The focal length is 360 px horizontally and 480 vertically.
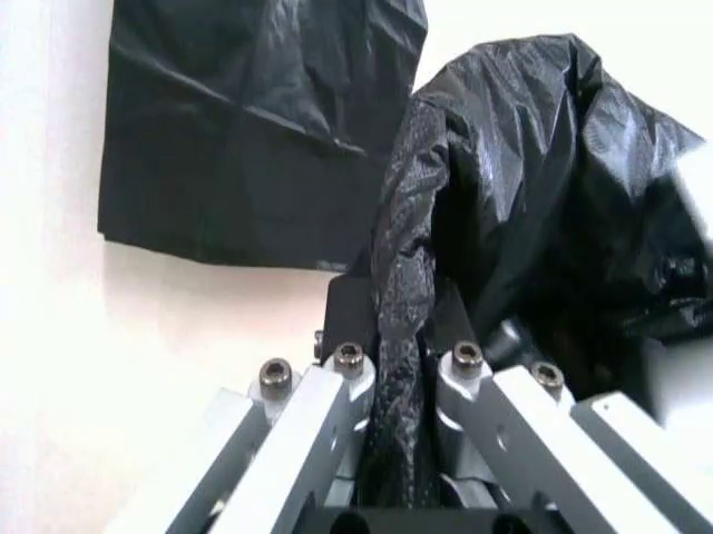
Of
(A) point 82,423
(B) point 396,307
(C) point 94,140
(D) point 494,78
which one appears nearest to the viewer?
(B) point 396,307

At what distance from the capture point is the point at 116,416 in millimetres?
419

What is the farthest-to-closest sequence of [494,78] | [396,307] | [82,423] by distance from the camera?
1. [82,423]
2. [494,78]
3. [396,307]

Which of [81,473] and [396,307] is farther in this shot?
[81,473]

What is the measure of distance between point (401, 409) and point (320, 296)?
41.1cm

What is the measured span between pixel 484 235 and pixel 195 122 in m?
0.283

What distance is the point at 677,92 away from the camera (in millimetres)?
712

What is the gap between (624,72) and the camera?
633 mm

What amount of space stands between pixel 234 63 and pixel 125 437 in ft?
1.159

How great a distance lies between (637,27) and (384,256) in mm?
745

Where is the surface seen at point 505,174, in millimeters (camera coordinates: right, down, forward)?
(53, -26, 129)

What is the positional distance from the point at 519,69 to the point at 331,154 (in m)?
0.278

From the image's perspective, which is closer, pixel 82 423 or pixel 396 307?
pixel 396 307

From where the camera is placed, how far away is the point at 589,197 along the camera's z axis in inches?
5.80

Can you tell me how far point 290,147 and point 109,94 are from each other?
0.155 metres

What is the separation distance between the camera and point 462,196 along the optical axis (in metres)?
0.127

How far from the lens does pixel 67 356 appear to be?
0.371 m

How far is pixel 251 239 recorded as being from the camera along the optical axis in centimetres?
37.5

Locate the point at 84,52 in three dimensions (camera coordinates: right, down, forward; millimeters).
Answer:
(-228, -137, 299)

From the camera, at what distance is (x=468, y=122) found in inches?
4.75

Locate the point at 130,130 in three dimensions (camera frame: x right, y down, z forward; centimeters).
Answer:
(-19.2, -9.0, 30.4)

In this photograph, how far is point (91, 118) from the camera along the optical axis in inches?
12.47
